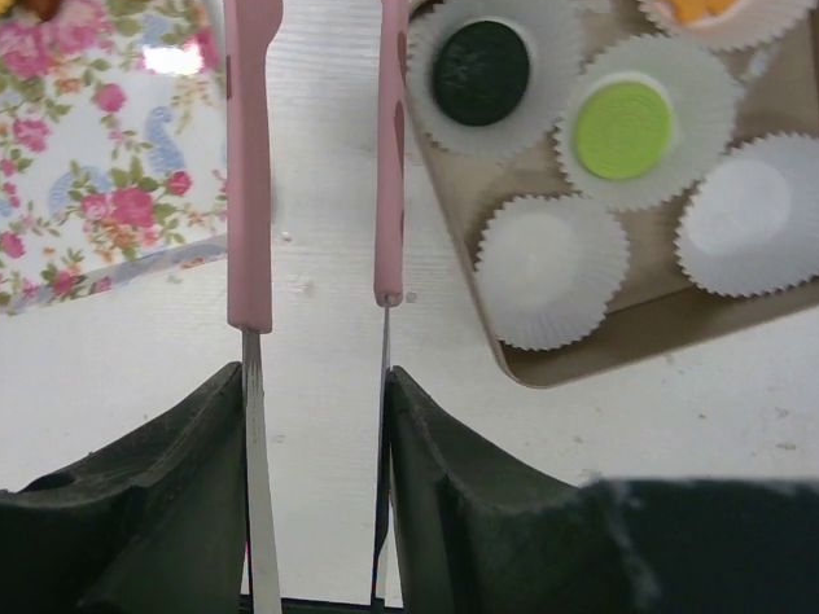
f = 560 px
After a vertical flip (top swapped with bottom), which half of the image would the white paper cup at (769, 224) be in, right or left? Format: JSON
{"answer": "right"}
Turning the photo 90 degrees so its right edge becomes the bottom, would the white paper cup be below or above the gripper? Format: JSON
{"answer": "below"}
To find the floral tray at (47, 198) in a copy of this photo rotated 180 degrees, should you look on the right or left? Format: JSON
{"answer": "right"}
